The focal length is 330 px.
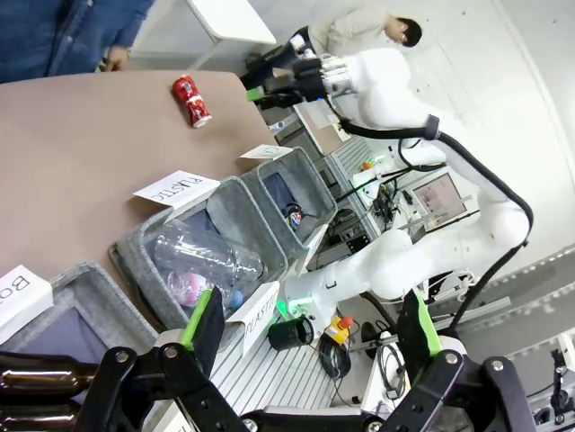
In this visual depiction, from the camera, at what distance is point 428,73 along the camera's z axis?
9.858 feet

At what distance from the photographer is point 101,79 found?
55.9 centimetres

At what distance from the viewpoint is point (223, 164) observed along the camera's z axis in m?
0.782

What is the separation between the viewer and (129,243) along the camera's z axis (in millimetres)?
424

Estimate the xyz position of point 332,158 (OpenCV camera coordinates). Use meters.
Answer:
(0.272, -0.372, 1.921)

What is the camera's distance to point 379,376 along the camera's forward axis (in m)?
1.069

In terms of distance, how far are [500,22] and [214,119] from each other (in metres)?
3.431

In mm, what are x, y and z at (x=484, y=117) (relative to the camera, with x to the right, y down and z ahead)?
(2106, -1103, 2918)

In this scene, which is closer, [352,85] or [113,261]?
[113,261]

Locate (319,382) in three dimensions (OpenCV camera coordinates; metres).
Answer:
(0.103, 0.522, 0.960)

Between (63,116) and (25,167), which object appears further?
(63,116)

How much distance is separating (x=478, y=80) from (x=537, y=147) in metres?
0.982

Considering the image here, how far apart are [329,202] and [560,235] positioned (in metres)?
3.688

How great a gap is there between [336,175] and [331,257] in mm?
571

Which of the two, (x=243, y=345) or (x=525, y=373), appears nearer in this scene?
(x=243, y=345)

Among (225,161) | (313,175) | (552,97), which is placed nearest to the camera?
(225,161)

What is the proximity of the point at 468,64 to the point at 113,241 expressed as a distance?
3594 millimetres

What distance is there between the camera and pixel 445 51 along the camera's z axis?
283.6 centimetres

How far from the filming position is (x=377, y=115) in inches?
23.17

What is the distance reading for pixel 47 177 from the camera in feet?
1.350

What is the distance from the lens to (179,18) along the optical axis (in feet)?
5.890

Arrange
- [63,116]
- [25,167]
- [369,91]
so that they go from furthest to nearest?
[369,91] → [63,116] → [25,167]

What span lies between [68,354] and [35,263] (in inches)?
5.27
